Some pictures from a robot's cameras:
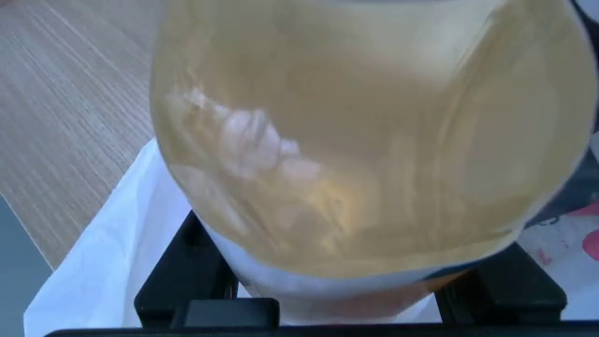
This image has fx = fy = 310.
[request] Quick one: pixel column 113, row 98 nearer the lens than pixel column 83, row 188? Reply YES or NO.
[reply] NO.
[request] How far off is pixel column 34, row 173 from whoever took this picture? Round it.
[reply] 10 inches.
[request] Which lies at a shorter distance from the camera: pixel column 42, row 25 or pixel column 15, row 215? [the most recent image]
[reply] Pixel column 15, row 215.
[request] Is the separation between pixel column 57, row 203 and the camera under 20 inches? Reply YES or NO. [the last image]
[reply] YES.
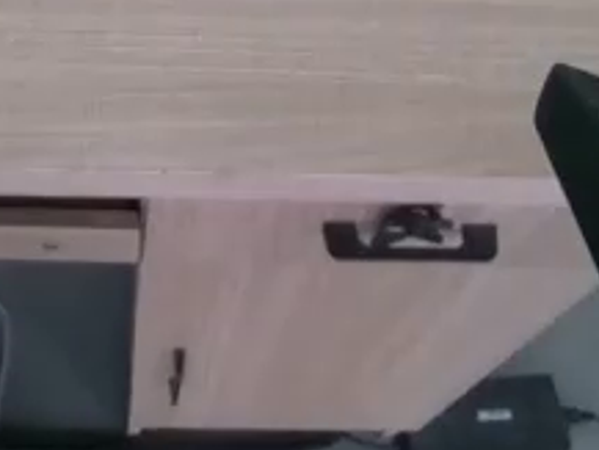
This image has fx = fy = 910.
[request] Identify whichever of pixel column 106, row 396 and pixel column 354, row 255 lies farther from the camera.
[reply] Pixel column 106, row 396.
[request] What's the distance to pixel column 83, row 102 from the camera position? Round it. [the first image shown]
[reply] 11 inches.
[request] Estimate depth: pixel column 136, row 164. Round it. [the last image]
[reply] 18 inches.
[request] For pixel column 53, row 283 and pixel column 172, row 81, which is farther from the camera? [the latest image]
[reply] Pixel column 53, row 283.
